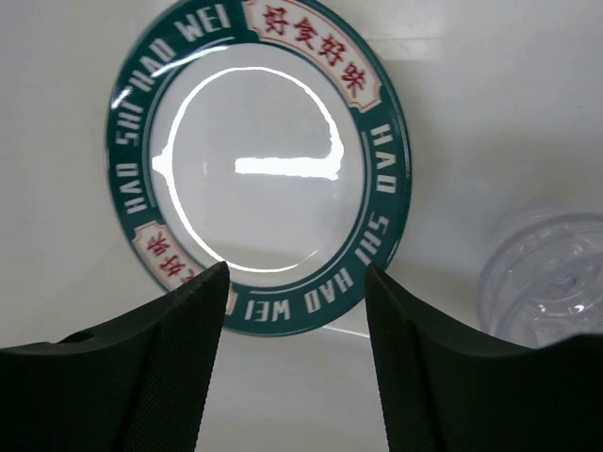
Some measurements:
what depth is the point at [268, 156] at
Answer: About 22.4 centimeters.
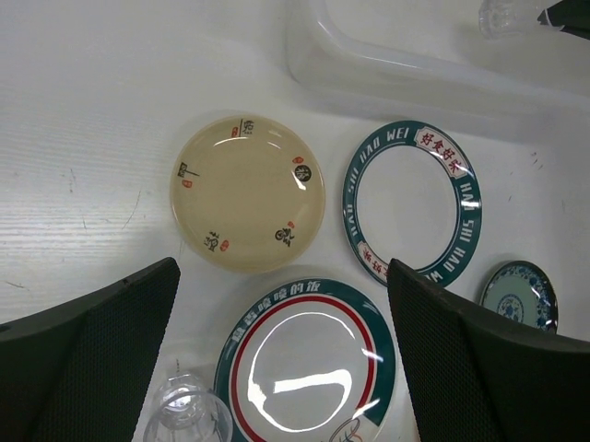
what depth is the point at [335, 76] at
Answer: About 36.5 centimeters.
